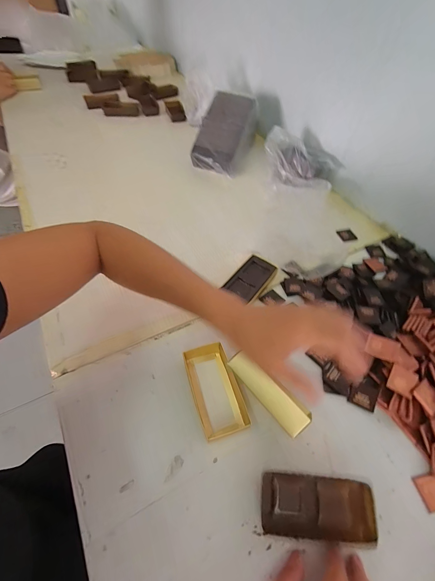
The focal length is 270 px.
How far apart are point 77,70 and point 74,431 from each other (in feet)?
4.909

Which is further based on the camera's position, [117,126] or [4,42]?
[4,42]

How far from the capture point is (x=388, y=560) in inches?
10.93

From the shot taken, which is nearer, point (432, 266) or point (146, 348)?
point (146, 348)

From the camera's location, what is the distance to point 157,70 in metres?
1.207

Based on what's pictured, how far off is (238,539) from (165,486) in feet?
0.306

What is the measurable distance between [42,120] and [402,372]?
4.116ft

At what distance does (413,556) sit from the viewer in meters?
0.282

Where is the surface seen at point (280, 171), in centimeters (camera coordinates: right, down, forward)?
(15.6, -29.6, 66.6)

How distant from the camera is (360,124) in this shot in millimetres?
1091

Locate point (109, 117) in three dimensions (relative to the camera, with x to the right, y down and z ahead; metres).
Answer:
(-0.375, -0.601, 0.934)

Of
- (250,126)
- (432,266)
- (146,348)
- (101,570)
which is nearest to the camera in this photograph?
(101,570)

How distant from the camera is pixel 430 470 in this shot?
1.074 feet

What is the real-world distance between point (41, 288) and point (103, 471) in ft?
0.719

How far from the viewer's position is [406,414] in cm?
34.8

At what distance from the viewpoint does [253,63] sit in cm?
92.4

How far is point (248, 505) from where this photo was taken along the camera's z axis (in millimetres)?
301

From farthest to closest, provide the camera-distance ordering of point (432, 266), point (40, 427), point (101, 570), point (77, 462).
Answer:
point (432, 266)
point (40, 427)
point (77, 462)
point (101, 570)

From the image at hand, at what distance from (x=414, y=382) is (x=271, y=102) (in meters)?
0.772

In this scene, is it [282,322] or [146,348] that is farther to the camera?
[146,348]

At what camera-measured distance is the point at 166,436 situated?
1.101 ft

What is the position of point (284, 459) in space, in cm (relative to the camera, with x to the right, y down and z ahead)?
(8.2, 20.6, 32.8)

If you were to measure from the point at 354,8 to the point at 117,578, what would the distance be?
4.747 feet
